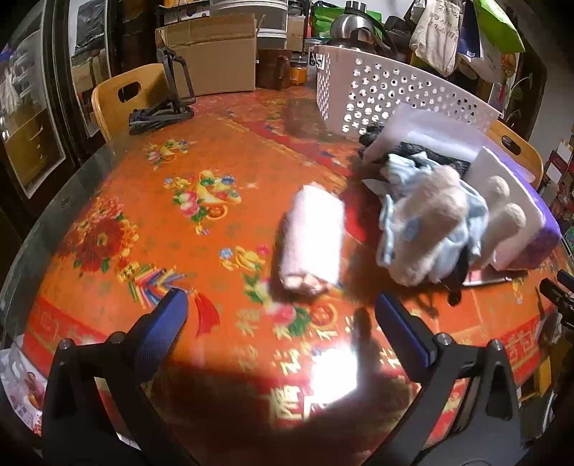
**Is the rolled pink towel at x=311, y=238 thinner than 0.016m in width?**
No

**To put the cardboard box at x=212, y=57 where the white perforated basket at x=390, y=95 is, should it go right or left in the photo?**
right

**In the picture, does the path from the brown mug to the rolled pink towel at x=311, y=238 go down or up?**
down

**Can you tell me if the brown mug is right or left of the white perforated basket at x=390, y=95 in this shot?**
left

